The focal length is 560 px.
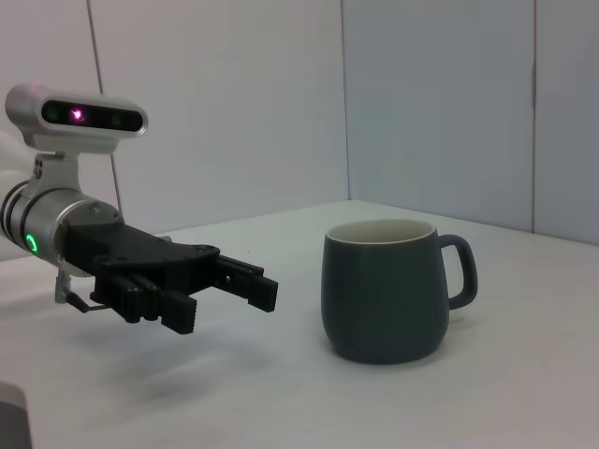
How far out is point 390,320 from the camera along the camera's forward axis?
0.388 meters

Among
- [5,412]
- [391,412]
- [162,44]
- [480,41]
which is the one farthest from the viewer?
[162,44]

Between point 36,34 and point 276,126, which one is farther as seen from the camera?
point 276,126

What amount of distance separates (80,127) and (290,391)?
0.231m

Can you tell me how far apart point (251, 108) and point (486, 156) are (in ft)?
1.284

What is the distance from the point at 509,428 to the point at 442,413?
0.122ft

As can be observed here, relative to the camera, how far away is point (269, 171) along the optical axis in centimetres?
98.4

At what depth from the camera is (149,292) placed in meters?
0.336

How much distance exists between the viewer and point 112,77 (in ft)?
2.734

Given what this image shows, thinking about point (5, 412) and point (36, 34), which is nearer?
point (5, 412)

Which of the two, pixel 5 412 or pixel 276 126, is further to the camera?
pixel 276 126

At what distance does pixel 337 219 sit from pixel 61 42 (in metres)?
0.474

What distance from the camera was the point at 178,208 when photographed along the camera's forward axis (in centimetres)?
91.8

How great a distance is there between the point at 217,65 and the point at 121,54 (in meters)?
0.148

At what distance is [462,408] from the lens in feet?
1.107

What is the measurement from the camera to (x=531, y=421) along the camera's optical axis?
31.9 cm

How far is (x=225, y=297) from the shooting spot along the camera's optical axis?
0.564 meters

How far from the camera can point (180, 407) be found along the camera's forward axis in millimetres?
360

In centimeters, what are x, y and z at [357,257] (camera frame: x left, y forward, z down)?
(-3.6, 39.0, 2.2)

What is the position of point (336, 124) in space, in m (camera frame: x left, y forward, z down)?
(-0.056, 1.033, -0.185)

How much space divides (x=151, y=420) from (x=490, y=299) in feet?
1.012

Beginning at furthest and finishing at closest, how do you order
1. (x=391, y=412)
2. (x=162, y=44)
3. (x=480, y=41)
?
(x=162, y=44)
(x=480, y=41)
(x=391, y=412)

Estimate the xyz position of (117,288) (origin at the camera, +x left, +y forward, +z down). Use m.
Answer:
(0.112, 0.340, 0.037)
